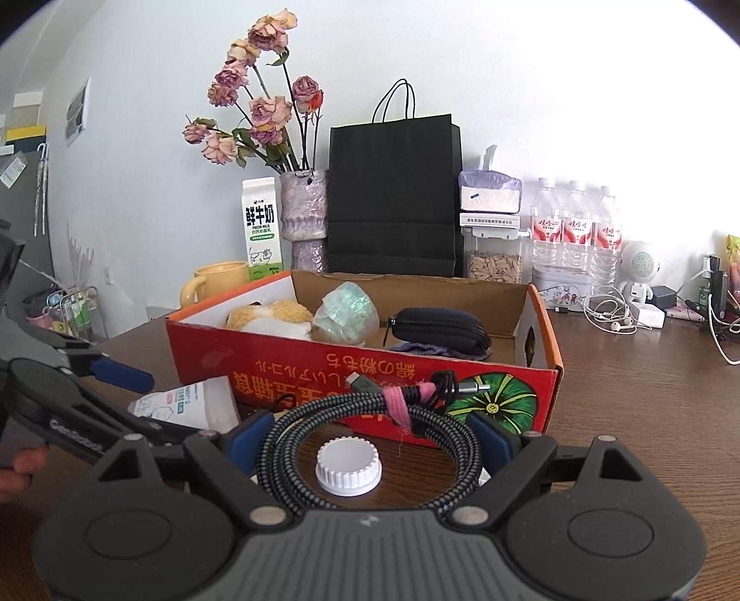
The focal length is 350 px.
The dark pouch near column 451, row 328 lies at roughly 24.5cm from the camera.
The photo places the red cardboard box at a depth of 18.0cm.
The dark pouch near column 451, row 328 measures 2.9cm across.
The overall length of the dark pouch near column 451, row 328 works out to 7.4cm.
